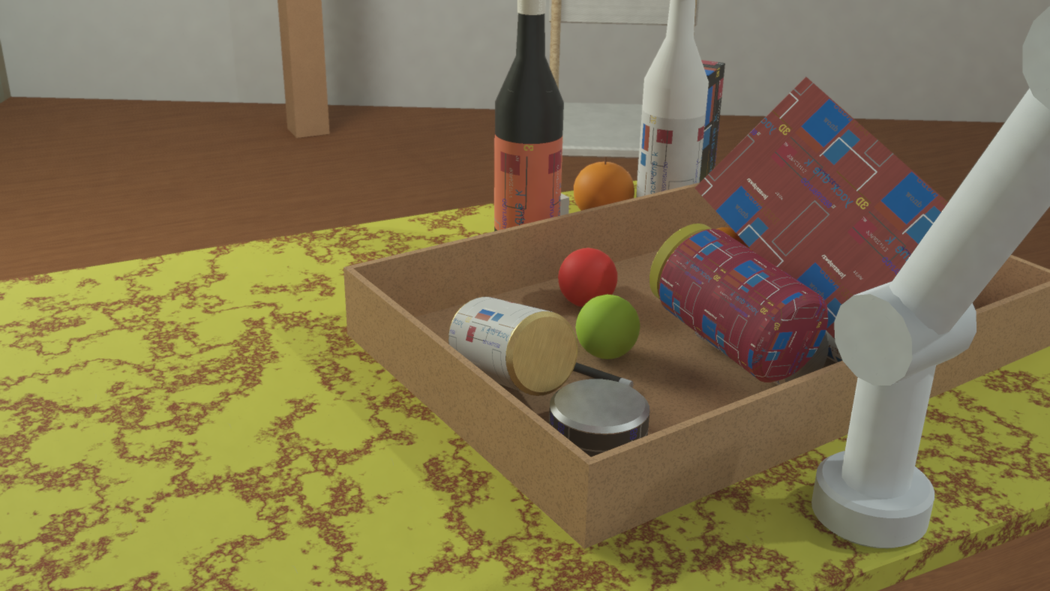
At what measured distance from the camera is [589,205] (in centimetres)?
136.2

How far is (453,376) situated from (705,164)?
24.34 inches

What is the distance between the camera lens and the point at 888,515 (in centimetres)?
80.3

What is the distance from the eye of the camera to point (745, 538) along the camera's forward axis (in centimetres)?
82.7

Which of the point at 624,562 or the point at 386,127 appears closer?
the point at 624,562

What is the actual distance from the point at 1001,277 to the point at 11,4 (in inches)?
179.09

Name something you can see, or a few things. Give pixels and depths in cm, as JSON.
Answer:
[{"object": "jar", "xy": [739, 301], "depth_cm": 92.6}, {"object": "box", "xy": [822, 198], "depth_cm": 99.8}]

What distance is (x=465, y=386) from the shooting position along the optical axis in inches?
35.97

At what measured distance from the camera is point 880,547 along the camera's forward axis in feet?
2.671

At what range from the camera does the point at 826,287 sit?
97.2cm

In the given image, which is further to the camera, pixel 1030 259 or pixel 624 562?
pixel 1030 259

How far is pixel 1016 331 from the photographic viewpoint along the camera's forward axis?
1064 mm

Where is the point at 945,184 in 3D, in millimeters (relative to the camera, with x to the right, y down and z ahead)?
(1538, -405, 4002)

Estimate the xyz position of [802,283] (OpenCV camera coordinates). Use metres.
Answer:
(0.250, -0.011, 0.986)

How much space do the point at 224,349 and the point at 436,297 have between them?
0.725 feet

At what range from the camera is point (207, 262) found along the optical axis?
1.261 metres

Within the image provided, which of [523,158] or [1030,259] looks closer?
[523,158]

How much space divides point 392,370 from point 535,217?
28.4 cm
